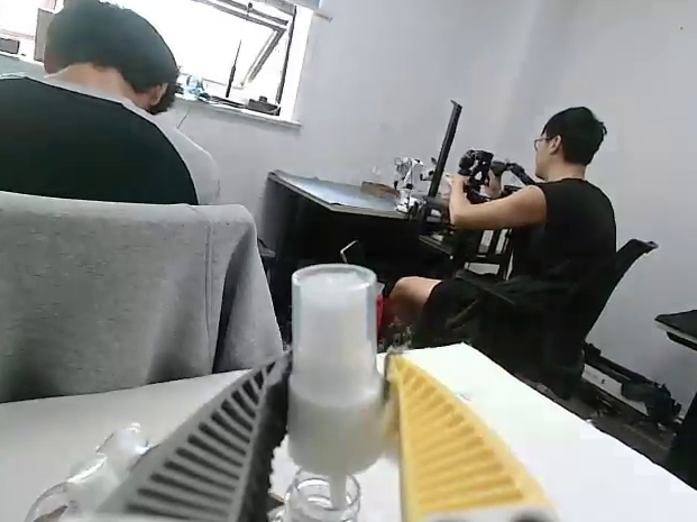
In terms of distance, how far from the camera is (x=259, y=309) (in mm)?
589

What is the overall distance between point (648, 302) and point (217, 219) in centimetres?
233.4

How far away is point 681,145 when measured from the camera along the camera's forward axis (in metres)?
2.211

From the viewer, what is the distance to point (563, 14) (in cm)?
269.7

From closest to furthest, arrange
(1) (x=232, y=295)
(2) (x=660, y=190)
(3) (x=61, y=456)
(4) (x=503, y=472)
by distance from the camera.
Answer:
(4) (x=503, y=472) < (3) (x=61, y=456) < (1) (x=232, y=295) < (2) (x=660, y=190)

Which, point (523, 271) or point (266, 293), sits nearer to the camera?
point (266, 293)

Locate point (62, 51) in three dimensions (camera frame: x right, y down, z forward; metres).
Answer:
(-0.434, -0.318, 0.770)

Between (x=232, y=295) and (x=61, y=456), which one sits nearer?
(x=61, y=456)

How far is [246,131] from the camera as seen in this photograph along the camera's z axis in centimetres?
234.9

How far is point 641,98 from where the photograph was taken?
2373mm

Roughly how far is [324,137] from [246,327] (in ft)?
6.906

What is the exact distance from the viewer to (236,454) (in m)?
0.089

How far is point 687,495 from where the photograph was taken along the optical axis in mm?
522

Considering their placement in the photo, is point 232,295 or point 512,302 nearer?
point 232,295

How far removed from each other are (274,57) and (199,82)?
1.216 ft

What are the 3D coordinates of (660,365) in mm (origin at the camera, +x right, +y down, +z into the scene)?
(1382, 462, 2253)

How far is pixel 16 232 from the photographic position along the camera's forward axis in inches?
16.60

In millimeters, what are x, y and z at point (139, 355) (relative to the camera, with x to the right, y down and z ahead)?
(-212, 96, 515)

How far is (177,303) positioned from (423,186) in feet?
6.143

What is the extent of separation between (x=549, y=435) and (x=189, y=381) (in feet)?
1.359

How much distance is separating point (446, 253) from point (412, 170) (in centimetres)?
52.5

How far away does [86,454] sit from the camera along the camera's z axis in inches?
16.74

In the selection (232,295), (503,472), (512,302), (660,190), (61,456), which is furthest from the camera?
(660,190)
